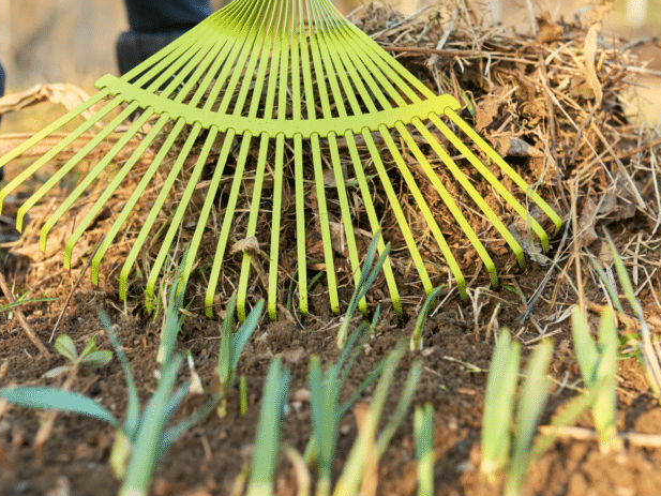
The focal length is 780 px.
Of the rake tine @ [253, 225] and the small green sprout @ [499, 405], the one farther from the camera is the rake tine.
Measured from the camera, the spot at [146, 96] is 66.2 centimetres away.
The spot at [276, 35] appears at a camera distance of 71.0 centimetres.
